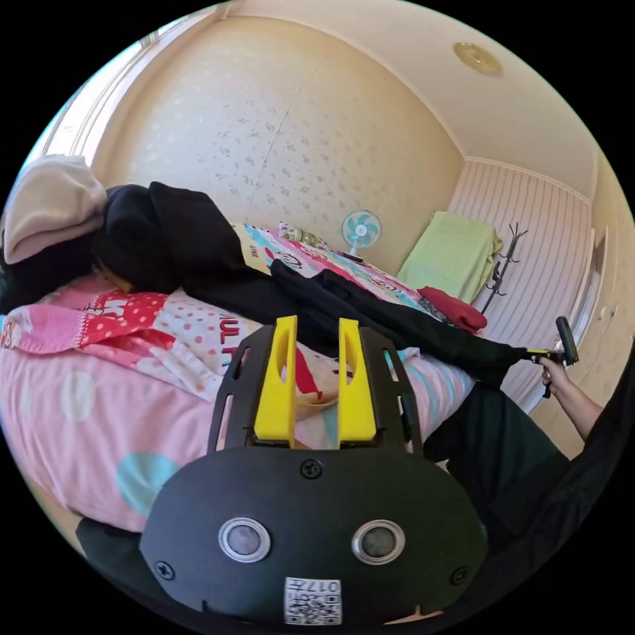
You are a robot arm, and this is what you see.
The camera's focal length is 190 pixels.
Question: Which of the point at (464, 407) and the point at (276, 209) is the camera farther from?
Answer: Looks like the point at (276, 209).

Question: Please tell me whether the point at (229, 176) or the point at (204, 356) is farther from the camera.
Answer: I think the point at (229, 176).

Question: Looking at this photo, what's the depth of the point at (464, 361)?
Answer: The camera is 32.1cm from the point at (464, 361).

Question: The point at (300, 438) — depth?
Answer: Approximately 13.3cm.

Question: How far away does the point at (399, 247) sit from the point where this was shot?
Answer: Depth: 205.1cm.

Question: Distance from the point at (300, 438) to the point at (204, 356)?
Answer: About 11.8cm apart.

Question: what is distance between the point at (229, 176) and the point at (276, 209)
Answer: ~45.7cm

